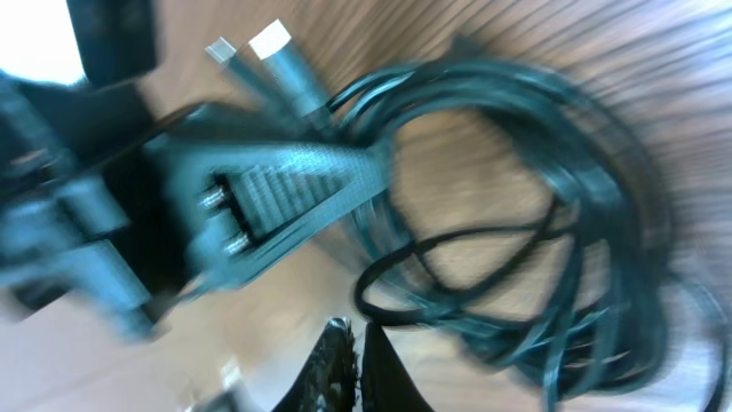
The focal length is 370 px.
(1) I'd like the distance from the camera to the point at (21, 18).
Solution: approximately 10.9 cm
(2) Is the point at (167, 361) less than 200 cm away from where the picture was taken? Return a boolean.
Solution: true
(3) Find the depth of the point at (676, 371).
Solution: approximately 16.1 cm
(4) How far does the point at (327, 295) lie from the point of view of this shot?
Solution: approximately 38.3 cm
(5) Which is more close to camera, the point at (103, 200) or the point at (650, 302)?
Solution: the point at (103, 200)
